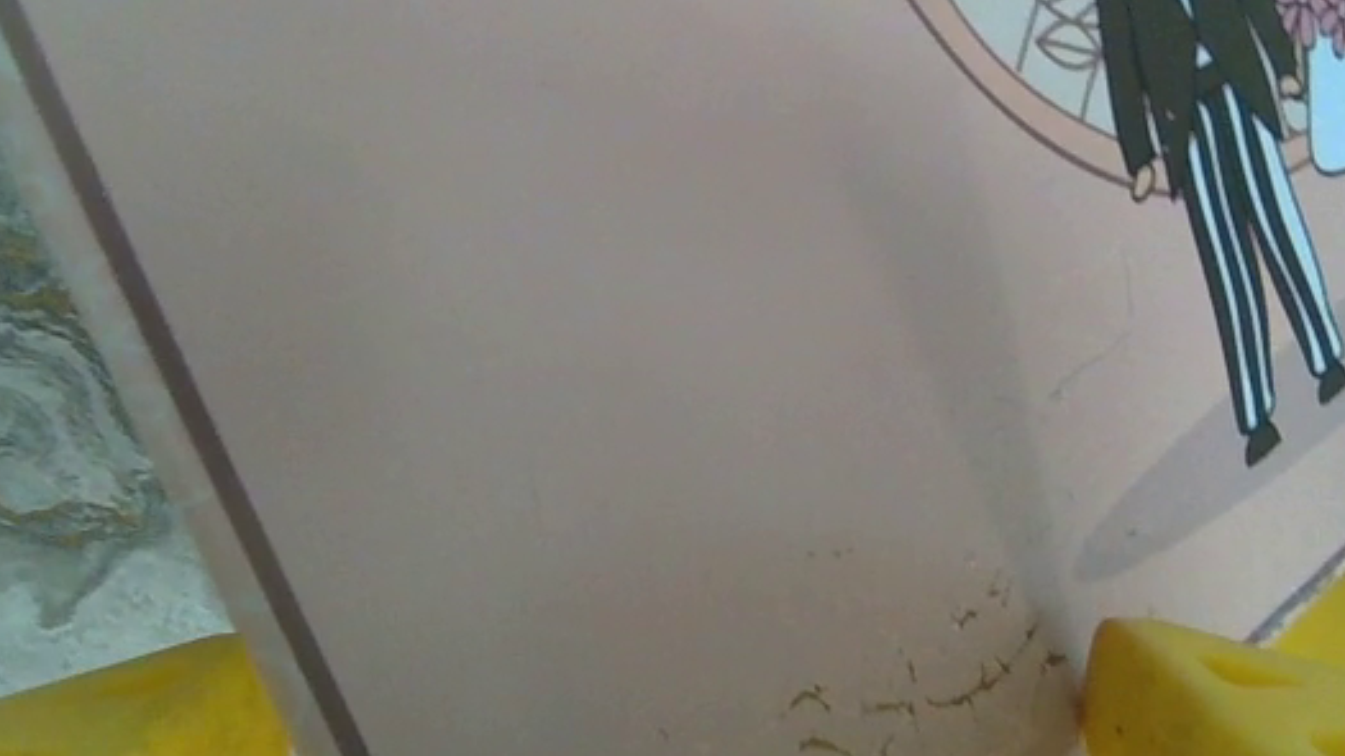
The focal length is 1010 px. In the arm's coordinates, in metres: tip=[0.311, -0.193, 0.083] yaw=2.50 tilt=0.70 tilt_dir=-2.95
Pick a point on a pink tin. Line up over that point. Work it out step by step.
Pink tin: pixel (608, 203)
Spot straight below the gripper: (682, 685)
Error right in the image: about -0.015 m
Error up in the image: about 0.042 m
Image right, in the arm's axes = (cos(yaw), sin(yaw)) = (cos(2.50), sin(2.50)) = (-0.801, 0.598)
Image up, in the arm's axes = (-sin(yaw), cos(yaw)) = (-0.598, -0.801)
Move = error right * image right + error up * image up = -0.015 * (-0.801, 0.598) + 0.042 * (-0.598, -0.801) = (-0.013, -0.043) m
Goal = tip + move = (0.311, -0.193) + (-0.013, -0.043) = (0.298, -0.236) m
Distance to move = sqrt((-0.013)^2 + (-0.043)^2) = 0.045 m
Lined up already (within 0.02 m)? 0.045 >= 0.02, so no
